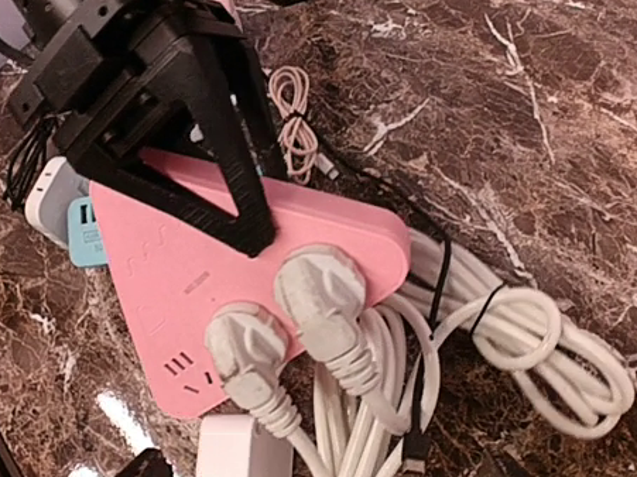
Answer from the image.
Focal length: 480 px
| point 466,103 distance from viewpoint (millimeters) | 348 |
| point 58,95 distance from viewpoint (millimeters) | 138 |
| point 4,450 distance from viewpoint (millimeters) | 280 |
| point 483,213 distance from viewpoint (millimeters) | 305 |
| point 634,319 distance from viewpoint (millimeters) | 255 |
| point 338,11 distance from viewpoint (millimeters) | 423 |
